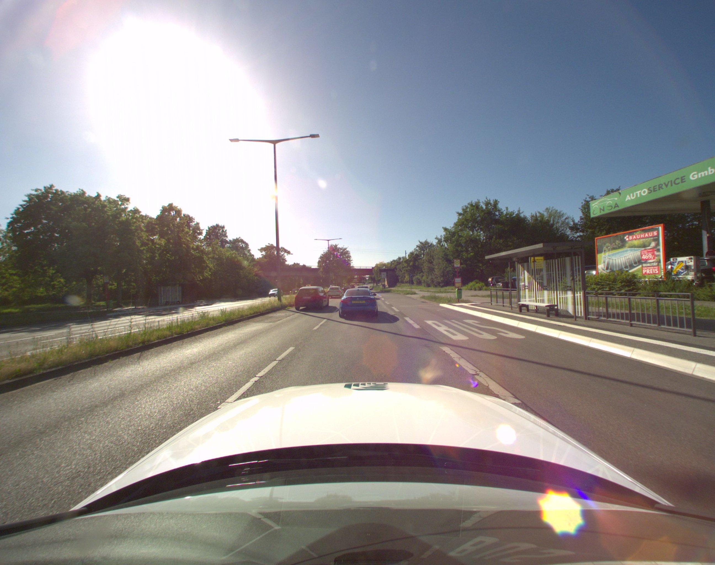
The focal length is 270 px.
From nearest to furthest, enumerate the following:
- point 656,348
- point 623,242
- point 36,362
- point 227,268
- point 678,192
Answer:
point 36,362 < point 656,348 < point 678,192 < point 623,242 < point 227,268

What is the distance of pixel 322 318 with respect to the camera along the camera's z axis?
12.9 meters

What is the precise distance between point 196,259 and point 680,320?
43.1 metres

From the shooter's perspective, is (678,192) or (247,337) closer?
(247,337)

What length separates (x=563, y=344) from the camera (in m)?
6.60

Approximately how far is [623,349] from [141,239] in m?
38.4

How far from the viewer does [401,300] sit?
25981mm

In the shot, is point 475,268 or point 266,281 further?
point 266,281

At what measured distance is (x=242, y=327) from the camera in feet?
34.5

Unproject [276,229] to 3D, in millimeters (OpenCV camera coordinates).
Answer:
(-6104, -3565, 18917)

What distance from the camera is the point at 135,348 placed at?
6538mm

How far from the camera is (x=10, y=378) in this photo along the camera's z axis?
4403 mm

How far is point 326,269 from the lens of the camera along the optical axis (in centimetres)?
6035

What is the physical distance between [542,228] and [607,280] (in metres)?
24.0

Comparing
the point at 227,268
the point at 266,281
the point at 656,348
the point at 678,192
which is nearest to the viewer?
the point at 656,348

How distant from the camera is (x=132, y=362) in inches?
222

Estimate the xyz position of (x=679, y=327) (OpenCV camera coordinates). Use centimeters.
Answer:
(828, 119, 700)

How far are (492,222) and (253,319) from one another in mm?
36537

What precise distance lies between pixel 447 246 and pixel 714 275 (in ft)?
105

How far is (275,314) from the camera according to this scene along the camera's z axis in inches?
595

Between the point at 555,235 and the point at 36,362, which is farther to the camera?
the point at 555,235

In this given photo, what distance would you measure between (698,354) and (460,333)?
4.73 meters

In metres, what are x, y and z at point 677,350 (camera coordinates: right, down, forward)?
(5.99, 1.30, 5.09)
